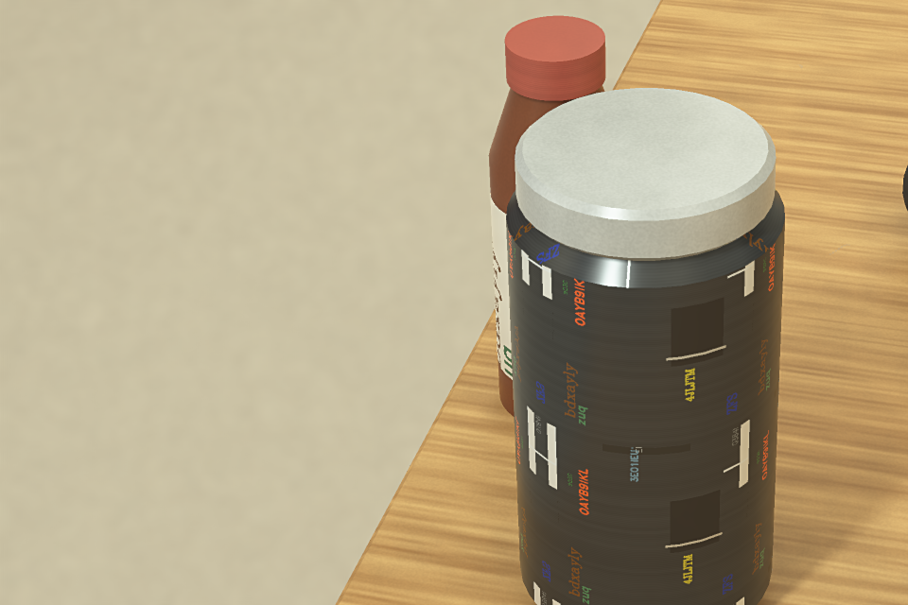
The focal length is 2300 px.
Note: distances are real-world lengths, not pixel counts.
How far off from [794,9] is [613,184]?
42.3 centimetres

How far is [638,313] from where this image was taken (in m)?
0.581

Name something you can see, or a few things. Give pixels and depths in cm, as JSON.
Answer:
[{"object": "jar", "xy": [645, 350], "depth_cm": 58.7}]

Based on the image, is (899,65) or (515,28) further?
(899,65)

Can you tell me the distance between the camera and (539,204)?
0.583 meters

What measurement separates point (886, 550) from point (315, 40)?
81.22 inches

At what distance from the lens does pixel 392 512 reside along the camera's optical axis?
2.320 ft

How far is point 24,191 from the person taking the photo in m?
2.426

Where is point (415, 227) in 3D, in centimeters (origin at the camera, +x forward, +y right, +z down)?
(232.9, -3.9, -7.6)

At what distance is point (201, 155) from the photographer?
8.112ft

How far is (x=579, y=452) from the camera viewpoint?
61.2 cm

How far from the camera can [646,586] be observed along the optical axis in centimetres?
63.0

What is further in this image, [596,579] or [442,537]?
[442,537]

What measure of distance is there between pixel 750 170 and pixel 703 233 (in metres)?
0.023

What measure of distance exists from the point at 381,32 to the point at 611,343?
213.7 cm

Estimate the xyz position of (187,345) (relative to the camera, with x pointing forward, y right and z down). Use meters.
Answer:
(2.170, -0.252, 0.041)

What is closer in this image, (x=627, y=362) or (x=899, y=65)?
(x=627, y=362)

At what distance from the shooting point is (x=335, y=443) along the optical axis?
6.662 feet
